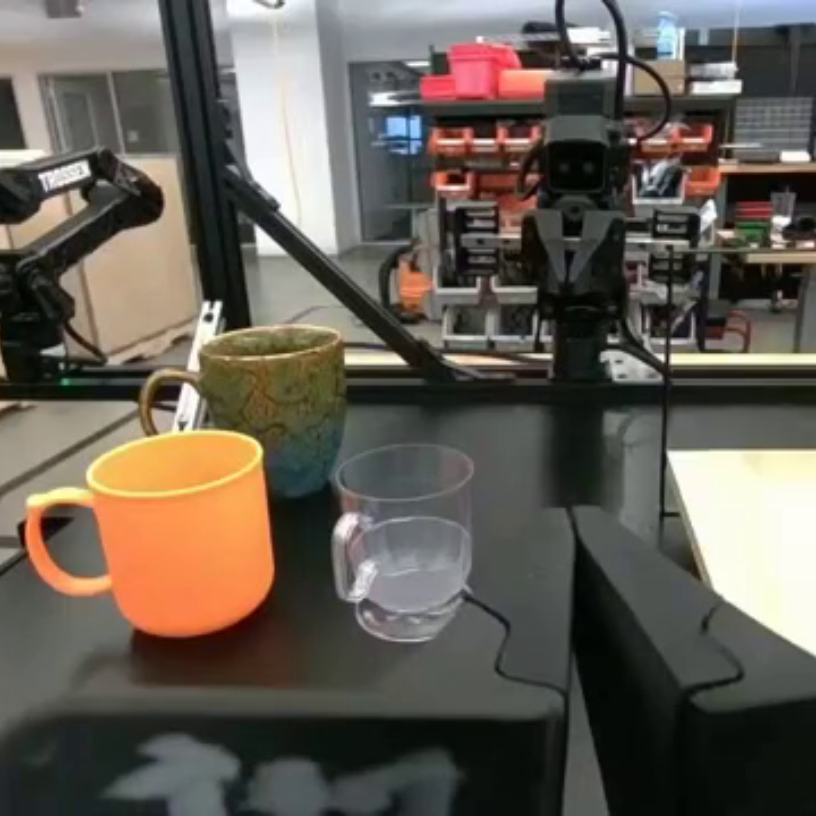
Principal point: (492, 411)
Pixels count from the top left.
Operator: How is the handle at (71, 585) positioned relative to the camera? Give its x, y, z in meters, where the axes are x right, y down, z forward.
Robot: [-0.226, 0.095, 0.385]
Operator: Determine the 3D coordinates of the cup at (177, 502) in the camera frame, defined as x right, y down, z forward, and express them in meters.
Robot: [-0.154, 0.045, 0.350]
